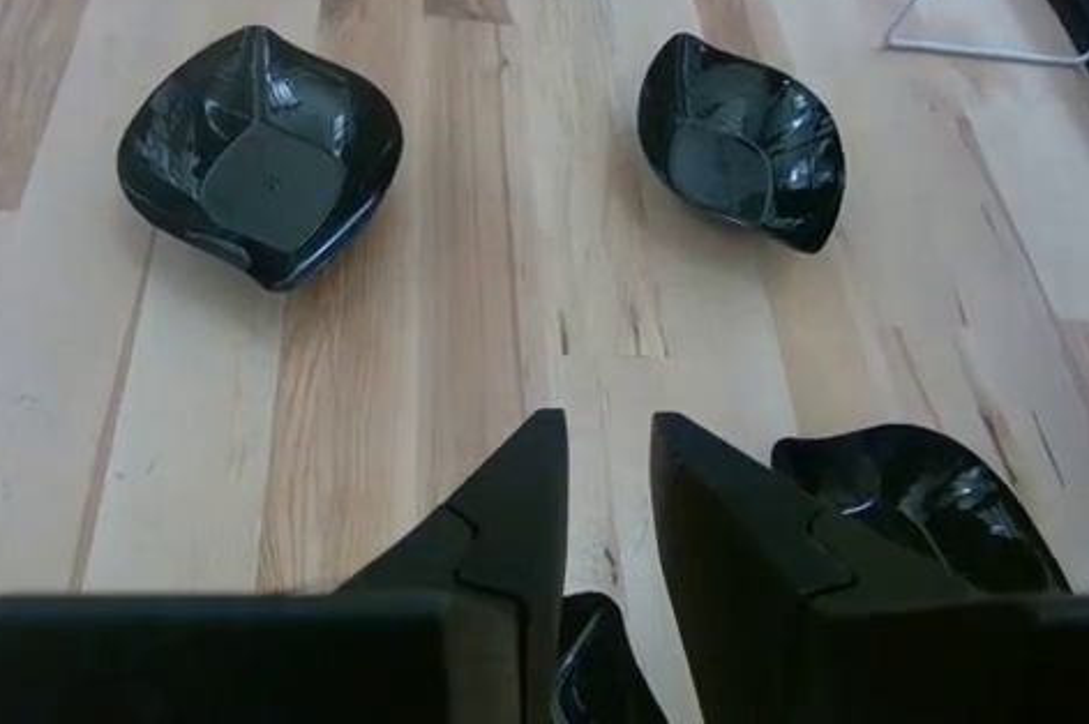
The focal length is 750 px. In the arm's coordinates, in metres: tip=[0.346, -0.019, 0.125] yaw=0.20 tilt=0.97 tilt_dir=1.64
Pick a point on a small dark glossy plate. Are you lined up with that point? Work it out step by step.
Small dark glossy plate: at (264, 139)
Where the gripper would land if it went straight down: (488, 624)
Offset right in the image ≈ -0.090 m
Offset up in the image ≈ 0.151 m
Image right, in the arm's axes = (cos(yaw), sin(yaw)) = (cos(0.20), sin(0.20)) = (0.980, 0.199)
Image up, in the arm's axes = (-sin(yaw), cos(yaw)) = (-0.199, 0.980)
Move = offset right × image right + offset up × image up = -0.090 × (0.980, 0.199) + 0.151 × (-0.199, 0.980) = (-0.118, 0.130) m
Target = tip + move = (0.346, -0.019) + (-0.118, 0.130) = (0.228, 0.111) m
Length of the move = √((-0.118)² + 0.130²) = 0.176 m
Lined up (within 0.02 m)? 0.176 ≥ 0.02, so no
